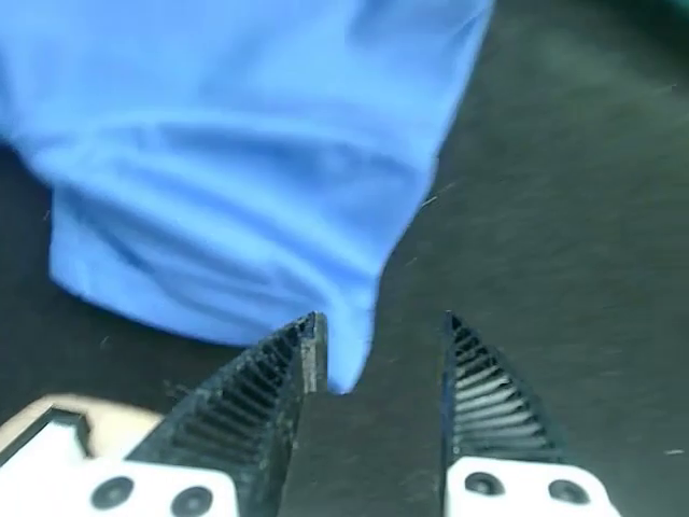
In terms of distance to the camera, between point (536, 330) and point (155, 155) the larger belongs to point (536, 330).
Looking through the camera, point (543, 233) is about 8.0 inches away.
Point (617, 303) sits 8.5 inches from the camera.
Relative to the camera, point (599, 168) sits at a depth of 7.8 inches.
